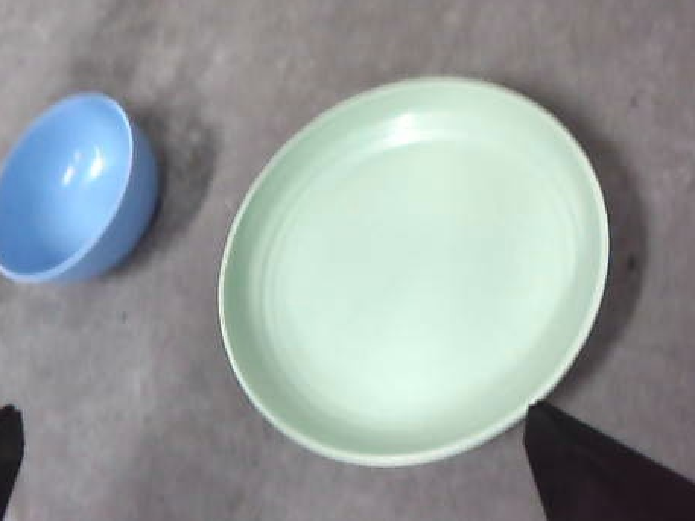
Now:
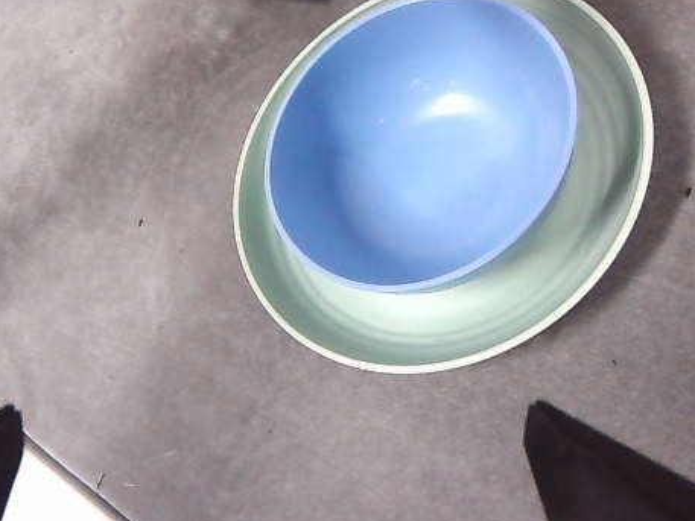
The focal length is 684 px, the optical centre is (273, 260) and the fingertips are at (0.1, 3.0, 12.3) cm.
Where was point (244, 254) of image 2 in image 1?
[223, 344]
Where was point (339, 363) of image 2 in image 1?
[323, 448]
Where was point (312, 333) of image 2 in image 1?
[294, 420]
